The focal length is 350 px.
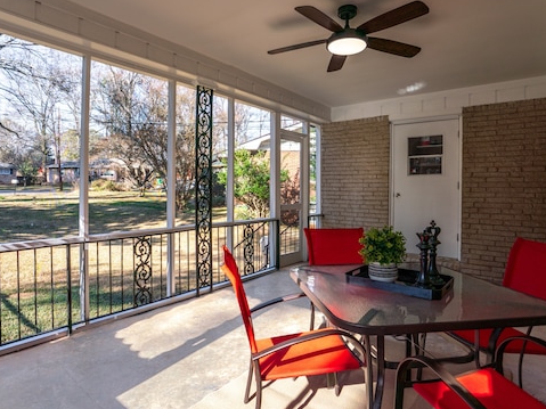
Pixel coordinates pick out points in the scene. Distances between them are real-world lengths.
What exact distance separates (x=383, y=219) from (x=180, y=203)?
334cm

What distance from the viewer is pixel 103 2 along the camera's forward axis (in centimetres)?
260

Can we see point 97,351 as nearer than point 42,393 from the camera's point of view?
No

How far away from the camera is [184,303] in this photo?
3574 millimetres

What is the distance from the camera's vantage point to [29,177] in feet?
8.59

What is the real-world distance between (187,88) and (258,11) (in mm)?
1312

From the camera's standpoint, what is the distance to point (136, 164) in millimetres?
3350

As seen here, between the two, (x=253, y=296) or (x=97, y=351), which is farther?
(x=253, y=296)

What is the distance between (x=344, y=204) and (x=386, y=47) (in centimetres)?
338

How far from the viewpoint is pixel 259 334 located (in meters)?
2.90

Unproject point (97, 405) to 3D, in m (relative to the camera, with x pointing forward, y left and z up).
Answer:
(1.91, 0.99, -1.12)

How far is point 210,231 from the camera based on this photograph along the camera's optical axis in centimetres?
394

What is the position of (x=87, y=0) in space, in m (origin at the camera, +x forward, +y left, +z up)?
(2.56, 1.45, 1.59)

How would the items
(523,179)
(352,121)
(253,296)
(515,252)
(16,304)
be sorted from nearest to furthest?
(515,252)
(16,304)
(253,296)
(523,179)
(352,121)

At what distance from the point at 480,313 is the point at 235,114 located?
358cm

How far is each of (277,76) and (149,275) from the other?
2885 millimetres

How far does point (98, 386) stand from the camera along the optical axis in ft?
6.81

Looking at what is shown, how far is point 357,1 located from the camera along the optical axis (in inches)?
104

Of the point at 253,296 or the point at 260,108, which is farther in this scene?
the point at 260,108

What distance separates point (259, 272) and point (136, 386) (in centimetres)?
285

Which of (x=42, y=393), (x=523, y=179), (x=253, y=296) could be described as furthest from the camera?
(x=523, y=179)

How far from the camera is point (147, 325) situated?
3007mm

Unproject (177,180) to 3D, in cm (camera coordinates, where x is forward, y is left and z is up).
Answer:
(370, 105, 26)
